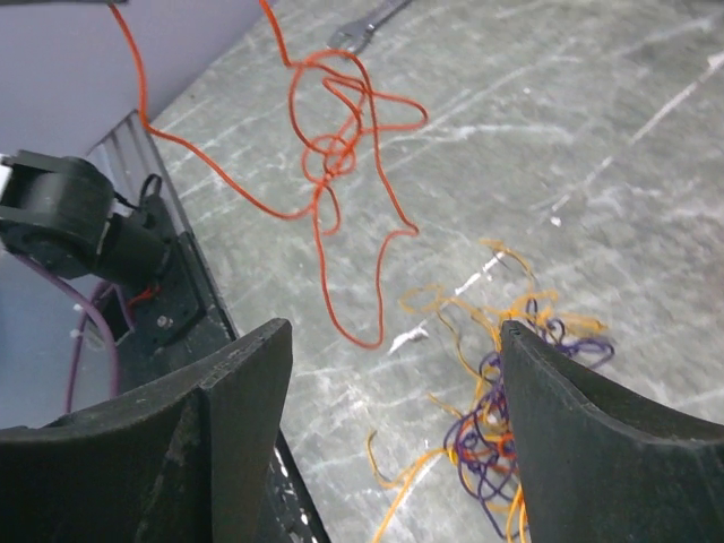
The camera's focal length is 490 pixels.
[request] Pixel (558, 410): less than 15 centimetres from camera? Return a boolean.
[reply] True
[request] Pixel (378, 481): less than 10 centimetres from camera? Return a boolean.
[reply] False
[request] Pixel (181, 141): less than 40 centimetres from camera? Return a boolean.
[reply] False
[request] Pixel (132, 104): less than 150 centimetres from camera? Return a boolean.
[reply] True
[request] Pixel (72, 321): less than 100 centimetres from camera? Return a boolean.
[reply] True
